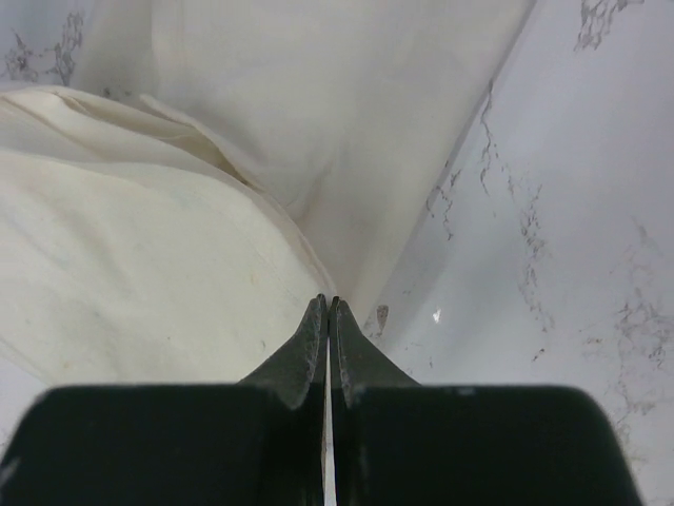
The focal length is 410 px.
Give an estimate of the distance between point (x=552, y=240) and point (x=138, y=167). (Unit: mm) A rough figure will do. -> roughly 231 millimetres
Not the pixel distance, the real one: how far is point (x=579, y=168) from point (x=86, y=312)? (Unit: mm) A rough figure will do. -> I'd say 314 millimetres.
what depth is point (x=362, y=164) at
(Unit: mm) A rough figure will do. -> Depth: 248 millimetres.
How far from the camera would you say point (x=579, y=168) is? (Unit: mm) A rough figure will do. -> Somewhere near 227 millimetres.
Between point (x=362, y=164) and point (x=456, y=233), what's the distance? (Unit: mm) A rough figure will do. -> approx 69 millimetres
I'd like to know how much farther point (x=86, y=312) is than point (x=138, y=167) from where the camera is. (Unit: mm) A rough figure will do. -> Roughly 52 millimetres.
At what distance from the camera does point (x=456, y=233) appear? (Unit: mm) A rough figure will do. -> Depth: 242 millimetres.
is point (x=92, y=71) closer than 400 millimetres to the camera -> Yes
